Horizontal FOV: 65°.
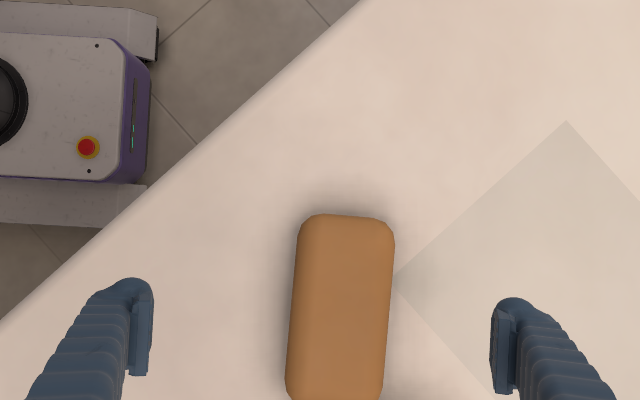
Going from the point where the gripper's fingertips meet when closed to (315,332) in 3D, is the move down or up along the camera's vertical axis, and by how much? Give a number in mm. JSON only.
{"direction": "down", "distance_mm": 24}

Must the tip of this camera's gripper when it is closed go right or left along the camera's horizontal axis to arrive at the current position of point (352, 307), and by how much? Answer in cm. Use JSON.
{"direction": "right", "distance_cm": 2.3}

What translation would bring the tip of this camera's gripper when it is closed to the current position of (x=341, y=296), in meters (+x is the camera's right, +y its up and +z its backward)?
(0.015, 0.003, -0.080)

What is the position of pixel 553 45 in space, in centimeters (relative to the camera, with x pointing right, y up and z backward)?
(19.3, 12.8, -41.8)

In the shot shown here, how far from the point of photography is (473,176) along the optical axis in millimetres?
416

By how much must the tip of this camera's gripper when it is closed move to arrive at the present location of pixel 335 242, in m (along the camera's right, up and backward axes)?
(0.010, 0.043, -0.080)

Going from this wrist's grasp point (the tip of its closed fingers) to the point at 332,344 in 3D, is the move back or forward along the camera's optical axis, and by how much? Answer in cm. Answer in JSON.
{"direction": "forward", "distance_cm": 7.9}

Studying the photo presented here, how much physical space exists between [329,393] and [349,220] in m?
0.129

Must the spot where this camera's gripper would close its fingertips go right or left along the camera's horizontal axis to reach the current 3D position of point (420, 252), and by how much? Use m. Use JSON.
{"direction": "right", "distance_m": 0.081}

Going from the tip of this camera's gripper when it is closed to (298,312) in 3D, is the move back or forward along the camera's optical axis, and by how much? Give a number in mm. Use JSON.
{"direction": "forward", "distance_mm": 85}

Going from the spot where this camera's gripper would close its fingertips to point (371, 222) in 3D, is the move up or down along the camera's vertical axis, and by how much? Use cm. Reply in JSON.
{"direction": "up", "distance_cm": 5.7}

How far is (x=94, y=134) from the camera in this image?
102.9 cm

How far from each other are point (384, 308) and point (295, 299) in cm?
6.7

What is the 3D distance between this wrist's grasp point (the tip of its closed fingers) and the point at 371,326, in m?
0.091

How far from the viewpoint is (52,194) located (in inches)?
44.66

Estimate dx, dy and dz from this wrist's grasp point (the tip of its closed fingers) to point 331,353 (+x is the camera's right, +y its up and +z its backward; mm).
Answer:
(7, -39, -79)

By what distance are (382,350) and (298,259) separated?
0.093 m

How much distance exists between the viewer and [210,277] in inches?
16.25

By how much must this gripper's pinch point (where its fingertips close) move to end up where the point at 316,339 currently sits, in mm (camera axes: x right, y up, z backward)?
(-4, -29, -79)

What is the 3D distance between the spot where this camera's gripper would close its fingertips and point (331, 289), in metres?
0.080
